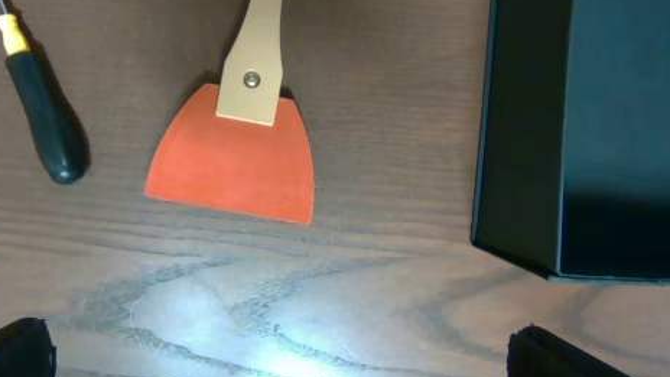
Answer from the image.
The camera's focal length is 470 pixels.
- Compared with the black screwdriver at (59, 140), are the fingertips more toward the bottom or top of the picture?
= bottom
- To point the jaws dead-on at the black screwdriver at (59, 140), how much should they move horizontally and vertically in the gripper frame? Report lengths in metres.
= left by 0.123, down by 0.020
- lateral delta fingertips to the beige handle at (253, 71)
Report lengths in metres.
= left by 0.017
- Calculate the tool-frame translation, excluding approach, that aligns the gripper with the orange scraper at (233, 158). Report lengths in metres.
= left by 0.029, down by 0.034
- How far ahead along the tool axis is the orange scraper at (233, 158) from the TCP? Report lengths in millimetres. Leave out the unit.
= 178
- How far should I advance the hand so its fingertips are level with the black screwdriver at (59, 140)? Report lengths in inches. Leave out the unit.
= 6.7
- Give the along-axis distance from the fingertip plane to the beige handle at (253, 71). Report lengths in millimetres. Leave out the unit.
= 196
